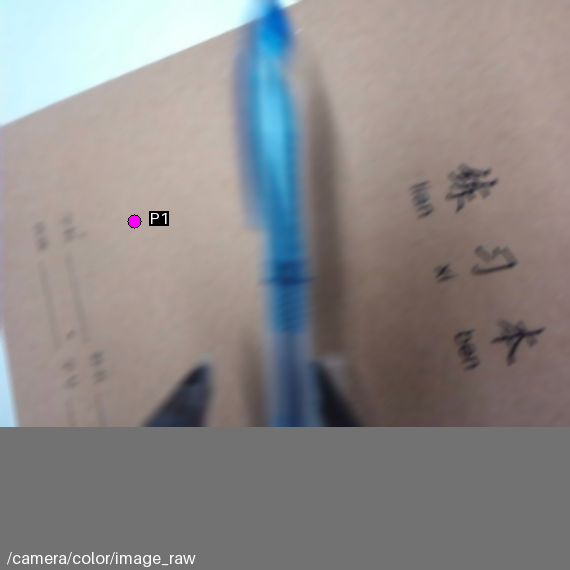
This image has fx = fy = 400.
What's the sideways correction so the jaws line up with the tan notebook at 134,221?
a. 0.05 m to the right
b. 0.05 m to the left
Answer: b
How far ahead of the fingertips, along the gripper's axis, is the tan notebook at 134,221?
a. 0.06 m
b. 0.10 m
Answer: a
